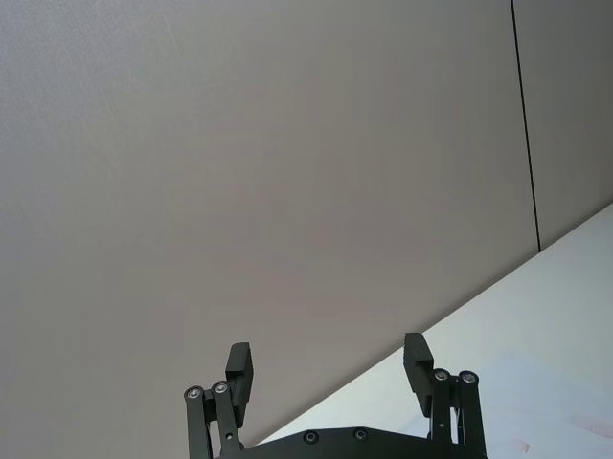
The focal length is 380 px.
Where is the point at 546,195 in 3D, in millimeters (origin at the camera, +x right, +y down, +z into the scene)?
(334, -40, 524)

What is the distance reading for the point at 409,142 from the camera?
410 millimetres

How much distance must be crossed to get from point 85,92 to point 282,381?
1.033ft

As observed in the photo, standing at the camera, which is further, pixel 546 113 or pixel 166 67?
pixel 546 113

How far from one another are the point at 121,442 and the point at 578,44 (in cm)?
71.0

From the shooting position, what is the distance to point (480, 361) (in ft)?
1.255

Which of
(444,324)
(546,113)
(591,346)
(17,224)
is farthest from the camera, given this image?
(546,113)

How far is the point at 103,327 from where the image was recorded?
1.020ft

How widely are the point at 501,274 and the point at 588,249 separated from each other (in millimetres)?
126

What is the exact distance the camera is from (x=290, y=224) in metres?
0.366

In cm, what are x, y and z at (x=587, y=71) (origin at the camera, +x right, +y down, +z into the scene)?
(39.0, -21.3, 52.1)

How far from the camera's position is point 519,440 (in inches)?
11.82

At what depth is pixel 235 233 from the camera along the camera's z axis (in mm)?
344

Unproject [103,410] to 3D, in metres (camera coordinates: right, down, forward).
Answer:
(-0.176, 0.161, 0.322)

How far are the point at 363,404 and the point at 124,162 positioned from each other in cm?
31.9

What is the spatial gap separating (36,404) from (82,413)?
0.035m

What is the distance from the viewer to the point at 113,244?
0.304m

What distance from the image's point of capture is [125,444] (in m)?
0.333

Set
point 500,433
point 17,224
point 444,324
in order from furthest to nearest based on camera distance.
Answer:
1. point 444,324
2. point 500,433
3. point 17,224

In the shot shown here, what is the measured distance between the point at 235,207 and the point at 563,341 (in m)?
0.353

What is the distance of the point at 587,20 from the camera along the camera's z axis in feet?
1.655

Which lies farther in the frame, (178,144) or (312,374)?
(312,374)

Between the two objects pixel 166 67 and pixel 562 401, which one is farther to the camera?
pixel 562 401
